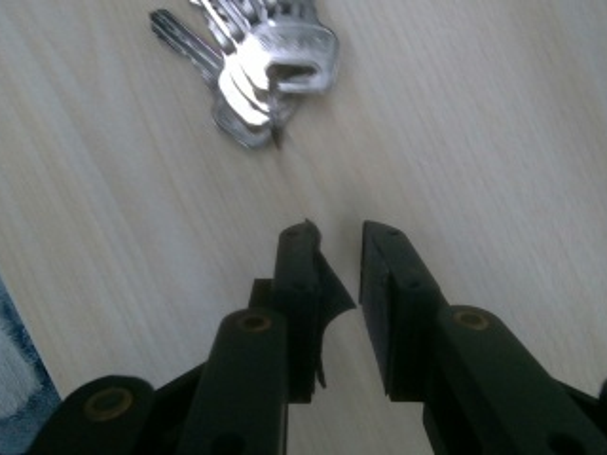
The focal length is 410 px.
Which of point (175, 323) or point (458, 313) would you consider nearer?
point (458, 313)

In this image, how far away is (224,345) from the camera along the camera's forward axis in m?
0.06

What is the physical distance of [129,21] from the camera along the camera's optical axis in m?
0.13

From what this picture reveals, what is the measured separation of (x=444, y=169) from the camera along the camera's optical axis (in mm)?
125

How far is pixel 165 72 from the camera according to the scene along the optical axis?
0.425ft

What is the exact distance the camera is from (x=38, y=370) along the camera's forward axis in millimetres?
204

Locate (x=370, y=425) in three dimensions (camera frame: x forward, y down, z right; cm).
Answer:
(14.0, 6.7, 2.3)

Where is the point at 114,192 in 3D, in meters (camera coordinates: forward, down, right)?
(0.137, -0.012, -0.063)

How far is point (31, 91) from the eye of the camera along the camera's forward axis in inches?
5.33

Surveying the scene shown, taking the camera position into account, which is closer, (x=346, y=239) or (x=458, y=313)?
(x=458, y=313)

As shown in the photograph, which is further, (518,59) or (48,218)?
(48,218)

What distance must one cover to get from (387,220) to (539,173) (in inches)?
1.83

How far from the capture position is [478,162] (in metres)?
0.12

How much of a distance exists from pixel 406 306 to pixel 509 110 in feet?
0.26

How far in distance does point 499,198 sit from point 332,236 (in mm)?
52

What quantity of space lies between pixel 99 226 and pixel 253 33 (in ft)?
0.27

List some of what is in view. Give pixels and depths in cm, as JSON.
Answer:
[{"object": "keys", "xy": [255, 57], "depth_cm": 12.1}]

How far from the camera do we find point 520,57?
11.8 cm
